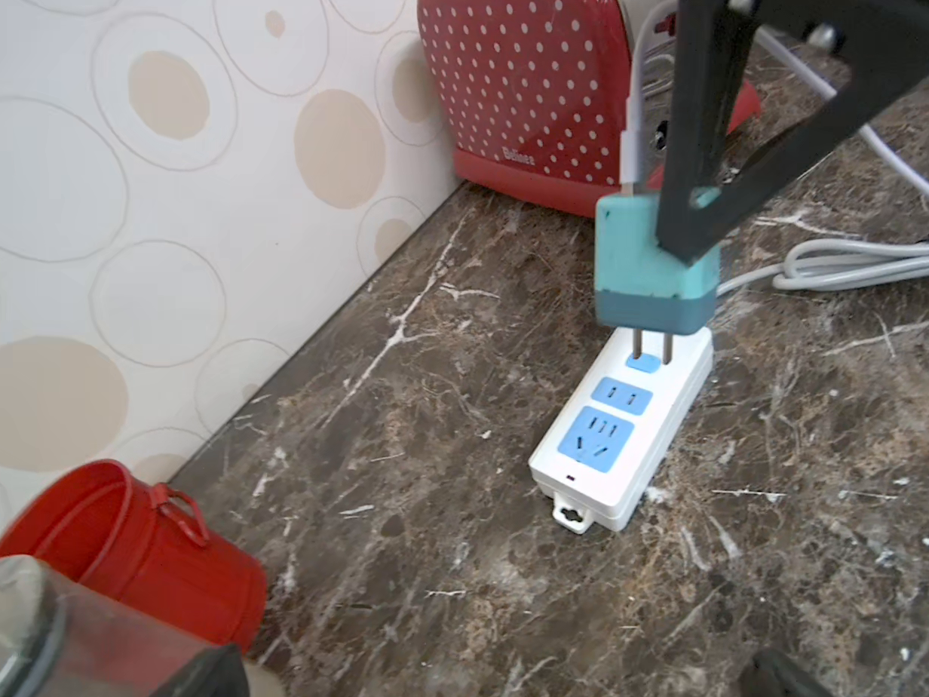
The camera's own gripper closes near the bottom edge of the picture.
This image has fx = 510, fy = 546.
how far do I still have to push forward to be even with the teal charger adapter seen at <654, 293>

11.5 cm

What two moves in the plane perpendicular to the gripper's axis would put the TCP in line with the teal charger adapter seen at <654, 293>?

Right by 5.9 cm, up by 3.3 cm

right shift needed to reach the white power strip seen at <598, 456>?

Yes

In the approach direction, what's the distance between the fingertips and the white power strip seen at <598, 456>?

17.2 cm

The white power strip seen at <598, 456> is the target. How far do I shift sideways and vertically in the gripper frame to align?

Right by 6.0 cm, down by 7.2 cm

